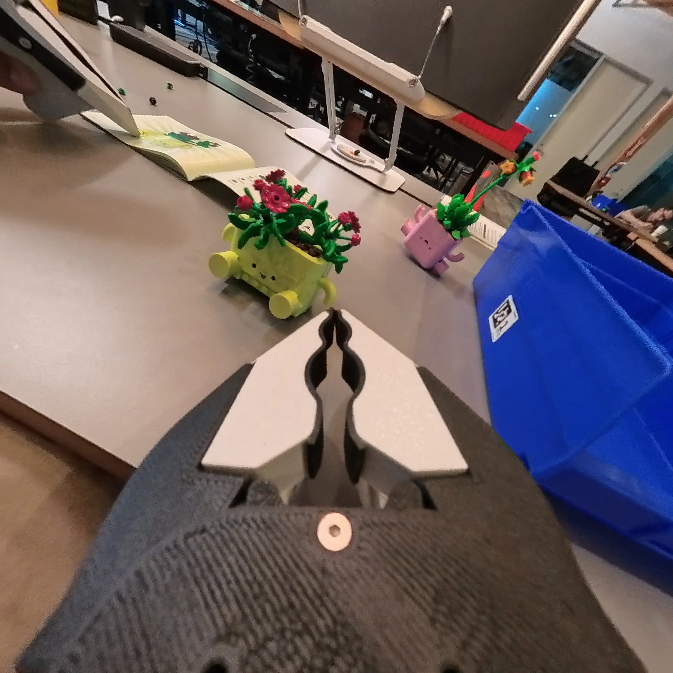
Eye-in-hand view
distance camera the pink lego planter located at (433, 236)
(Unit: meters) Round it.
~0.31 m
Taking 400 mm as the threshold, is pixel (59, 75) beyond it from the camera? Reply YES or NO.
NO
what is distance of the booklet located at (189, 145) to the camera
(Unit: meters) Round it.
~0.30 m
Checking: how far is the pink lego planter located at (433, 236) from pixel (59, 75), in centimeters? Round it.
~34 cm
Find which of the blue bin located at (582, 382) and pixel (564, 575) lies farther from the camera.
the blue bin located at (582, 382)
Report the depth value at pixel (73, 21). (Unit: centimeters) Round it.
~47 cm
